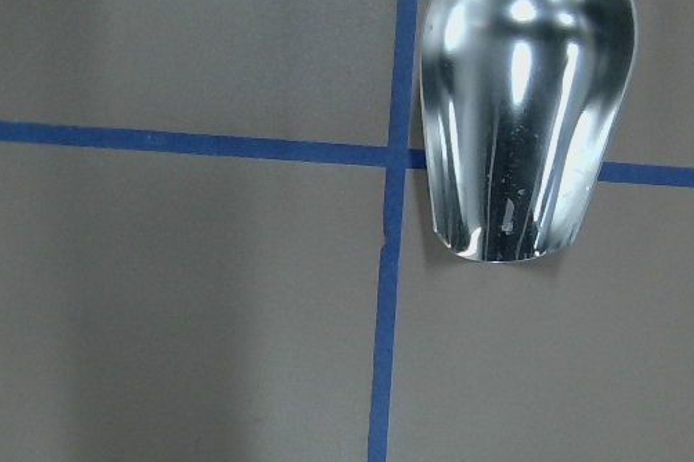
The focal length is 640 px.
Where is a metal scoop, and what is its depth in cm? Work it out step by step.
Location: (528, 109)
Edge pixels: (422, 116), (615, 116)
Size in the image = 615 − 422 = 193 px
True size ≈ 9.0 cm
Distance from the camera = focal length × true size / size in the image = 640 × 9.0 / 193 = 29.8 cm
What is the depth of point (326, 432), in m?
0.333
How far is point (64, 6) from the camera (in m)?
0.308
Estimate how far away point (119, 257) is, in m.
0.318
